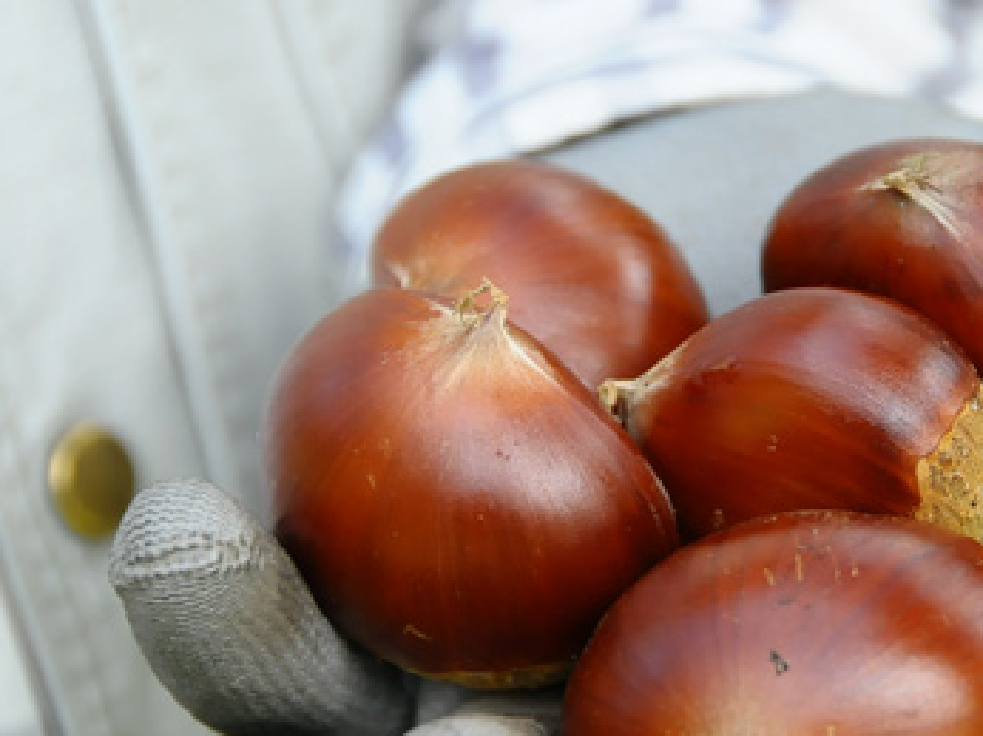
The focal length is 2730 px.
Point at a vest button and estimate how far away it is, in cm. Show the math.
Pixel: (92, 481)
Endpoints: (83, 424), (98, 538)
Size in pixels = sqrt((98 - 83)^2 + (538 - 424)^2) = 115 px
Physical size: about 1.3 cm
Depth = focal length * physical size / size in pixels = 2730 * 1.3 / 115 = 30.9 cm
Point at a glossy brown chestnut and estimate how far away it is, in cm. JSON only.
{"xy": [808, 683], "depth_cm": 26.3}
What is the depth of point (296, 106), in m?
0.35
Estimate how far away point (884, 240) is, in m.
0.31
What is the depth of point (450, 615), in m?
0.28
